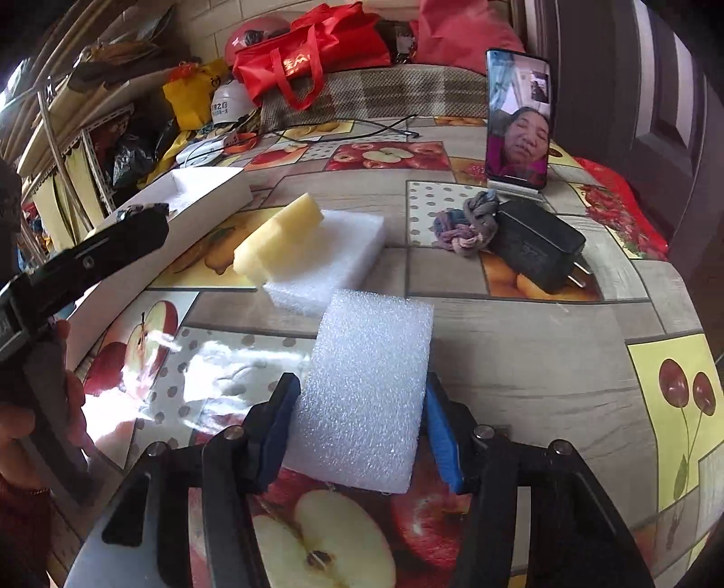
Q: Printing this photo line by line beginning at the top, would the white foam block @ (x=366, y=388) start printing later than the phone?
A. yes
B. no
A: A. yes
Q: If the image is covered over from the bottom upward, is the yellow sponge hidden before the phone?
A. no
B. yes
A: B. yes
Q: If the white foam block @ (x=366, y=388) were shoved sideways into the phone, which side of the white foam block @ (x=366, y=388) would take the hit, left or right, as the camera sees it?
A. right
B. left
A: A. right
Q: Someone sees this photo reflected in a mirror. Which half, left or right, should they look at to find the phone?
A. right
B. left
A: B. left
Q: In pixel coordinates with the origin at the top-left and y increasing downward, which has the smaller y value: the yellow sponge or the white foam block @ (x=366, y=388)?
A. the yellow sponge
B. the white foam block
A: A. the yellow sponge
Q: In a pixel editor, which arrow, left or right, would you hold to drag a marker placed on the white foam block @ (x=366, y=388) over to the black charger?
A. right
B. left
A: A. right
